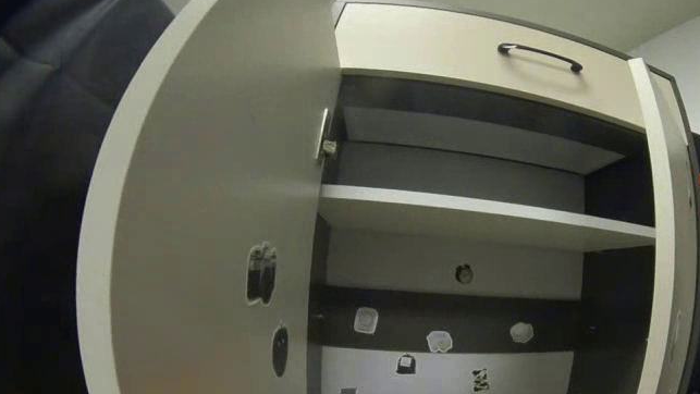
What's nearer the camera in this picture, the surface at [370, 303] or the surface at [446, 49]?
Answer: The surface at [446, 49].
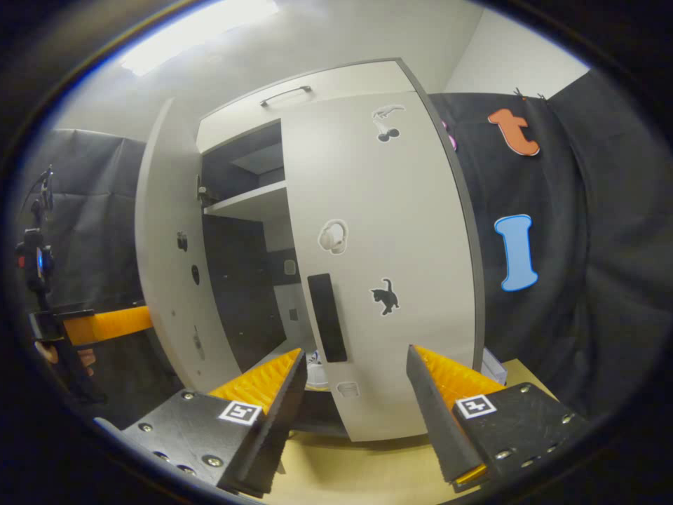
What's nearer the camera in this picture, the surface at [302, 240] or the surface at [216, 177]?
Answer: The surface at [302, 240].
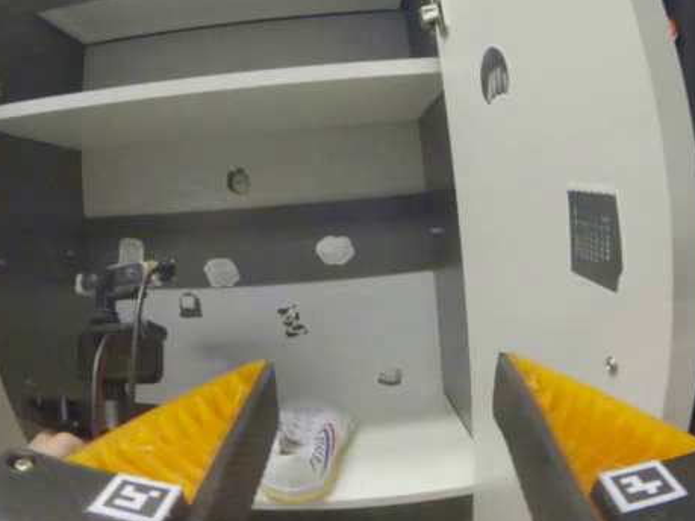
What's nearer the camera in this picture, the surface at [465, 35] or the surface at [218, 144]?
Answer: The surface at [465, 35].
